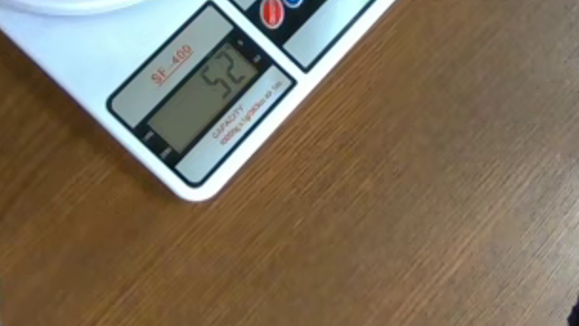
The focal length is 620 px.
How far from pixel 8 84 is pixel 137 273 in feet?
0.353

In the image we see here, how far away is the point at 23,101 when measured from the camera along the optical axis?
0.287 metres

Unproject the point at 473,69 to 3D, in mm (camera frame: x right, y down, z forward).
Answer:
(94, -48, 310)

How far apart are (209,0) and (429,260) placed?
0.521 ft

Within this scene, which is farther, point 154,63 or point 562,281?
point 562,281

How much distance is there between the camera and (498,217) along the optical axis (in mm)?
301

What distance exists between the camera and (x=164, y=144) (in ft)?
0.891

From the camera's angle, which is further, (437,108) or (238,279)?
(437,108)

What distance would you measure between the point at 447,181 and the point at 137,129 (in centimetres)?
14.8

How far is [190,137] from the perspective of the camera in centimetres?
27.4

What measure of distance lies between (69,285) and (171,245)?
4.7cm

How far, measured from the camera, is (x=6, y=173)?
0.281 meters

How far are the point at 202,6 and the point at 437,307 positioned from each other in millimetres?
176

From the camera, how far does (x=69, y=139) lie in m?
0.286

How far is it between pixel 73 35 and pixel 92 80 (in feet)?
0.073

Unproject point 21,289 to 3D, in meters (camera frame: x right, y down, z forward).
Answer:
(-0.117, 0.055, 0.276)

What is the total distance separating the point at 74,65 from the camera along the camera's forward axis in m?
0.267

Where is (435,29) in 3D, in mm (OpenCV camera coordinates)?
(75, -69, 311)

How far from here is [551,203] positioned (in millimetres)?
305

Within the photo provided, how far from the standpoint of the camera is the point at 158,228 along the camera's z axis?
28.5 centimetres
